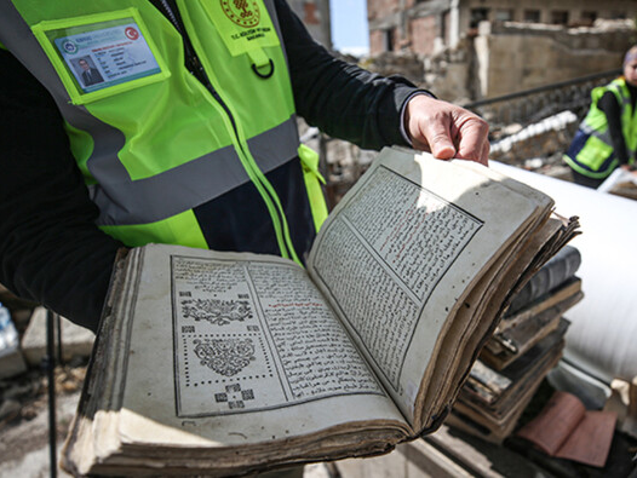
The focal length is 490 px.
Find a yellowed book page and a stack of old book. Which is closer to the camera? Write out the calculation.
Yellowed book page: pixel (239, 355), depth ≈ 43.4 cm
Stack of old book: pixel (518, 352), depth ≈ 66.2 cm
Comparison: 43.4 < 66.2
Closer to the camera: yellowed book page
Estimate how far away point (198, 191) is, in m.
0.58
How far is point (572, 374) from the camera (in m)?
0.85
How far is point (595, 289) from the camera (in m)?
0.82
